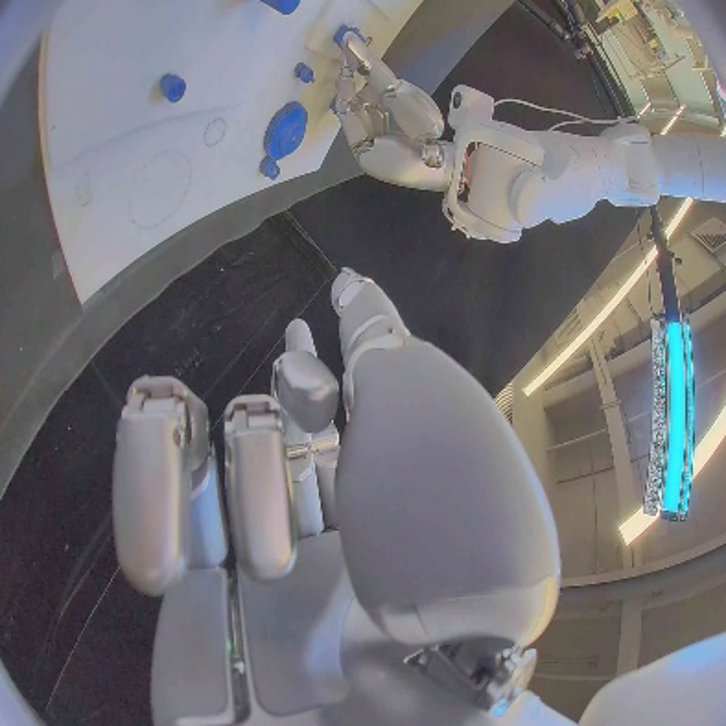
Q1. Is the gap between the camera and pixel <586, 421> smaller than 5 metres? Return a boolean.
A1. True

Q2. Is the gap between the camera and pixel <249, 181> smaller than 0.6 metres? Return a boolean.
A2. True

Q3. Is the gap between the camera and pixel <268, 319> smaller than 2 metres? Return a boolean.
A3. True

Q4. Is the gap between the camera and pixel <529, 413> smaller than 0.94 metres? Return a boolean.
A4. False

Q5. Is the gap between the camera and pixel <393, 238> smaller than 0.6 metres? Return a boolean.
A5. False

